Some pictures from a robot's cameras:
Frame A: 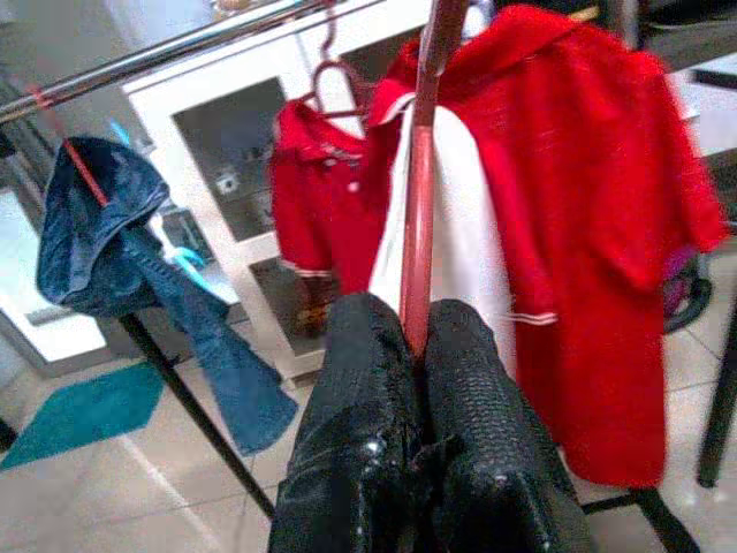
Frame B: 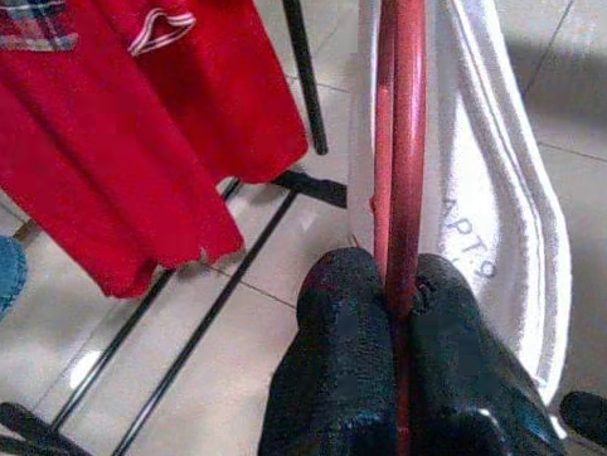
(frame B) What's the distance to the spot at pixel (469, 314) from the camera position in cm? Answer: 7.0 cm.
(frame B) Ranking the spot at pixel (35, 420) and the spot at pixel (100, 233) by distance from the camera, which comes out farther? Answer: The spot at pixel (35, 420).
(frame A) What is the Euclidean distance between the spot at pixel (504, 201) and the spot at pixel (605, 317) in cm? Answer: 22.0 cm.
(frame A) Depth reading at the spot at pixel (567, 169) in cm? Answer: 47.7 cm.
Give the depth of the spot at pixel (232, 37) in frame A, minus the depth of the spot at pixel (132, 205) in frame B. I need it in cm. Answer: -23.5 cm.
